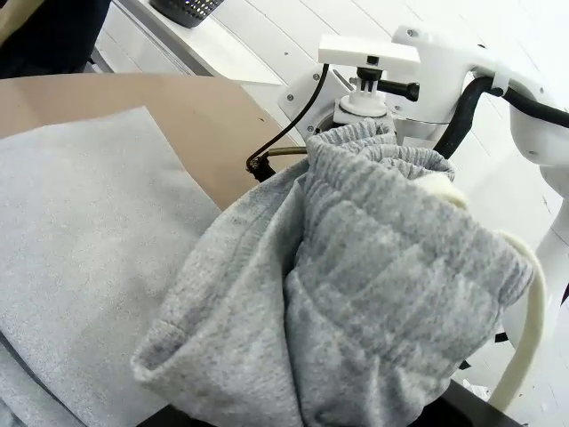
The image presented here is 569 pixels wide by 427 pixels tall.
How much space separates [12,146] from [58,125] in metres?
0.059

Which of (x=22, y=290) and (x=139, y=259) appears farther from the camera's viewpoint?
(x=139, y=259)

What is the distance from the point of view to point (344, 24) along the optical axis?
1.479m

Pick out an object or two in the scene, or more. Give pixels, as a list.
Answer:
- gathered waistband (400, 258)

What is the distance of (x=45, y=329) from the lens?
0.143m

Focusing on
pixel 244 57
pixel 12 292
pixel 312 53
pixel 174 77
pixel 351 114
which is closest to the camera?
pixel 12 292

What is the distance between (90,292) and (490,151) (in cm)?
193.4

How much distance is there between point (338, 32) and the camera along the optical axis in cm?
149.7

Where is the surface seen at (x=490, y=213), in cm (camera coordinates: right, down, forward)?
(120.6, -2.0, 161.3)

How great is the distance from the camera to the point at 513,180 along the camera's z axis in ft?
4.983

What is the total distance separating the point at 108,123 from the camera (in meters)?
0.298

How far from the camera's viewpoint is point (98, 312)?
0.178m

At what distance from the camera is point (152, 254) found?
242mm

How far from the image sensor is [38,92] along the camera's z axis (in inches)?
9.45

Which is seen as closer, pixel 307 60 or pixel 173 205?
pixel 173 205

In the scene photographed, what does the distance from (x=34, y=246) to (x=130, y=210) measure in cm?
9.7

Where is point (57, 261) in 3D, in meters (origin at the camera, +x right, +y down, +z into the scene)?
(-0.151, 0.030, 0.175)

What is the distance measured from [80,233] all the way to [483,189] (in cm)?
191.5
